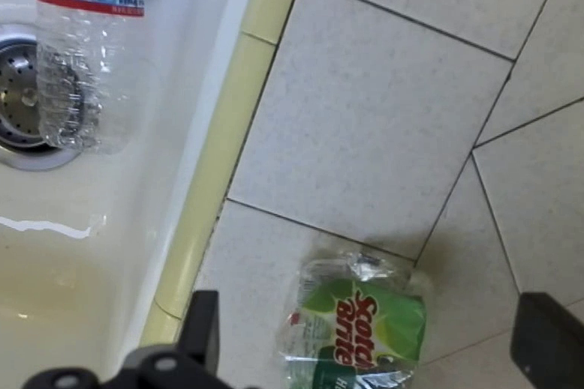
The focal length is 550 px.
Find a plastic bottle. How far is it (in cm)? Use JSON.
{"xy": [90, 71], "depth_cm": 41.3}
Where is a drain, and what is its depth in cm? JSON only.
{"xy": [8, 92], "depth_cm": 44.1}
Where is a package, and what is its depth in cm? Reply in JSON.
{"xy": [350, 341], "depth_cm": 27.6}
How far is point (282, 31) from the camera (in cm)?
25.4
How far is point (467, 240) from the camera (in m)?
0.29
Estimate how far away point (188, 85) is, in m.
0.40
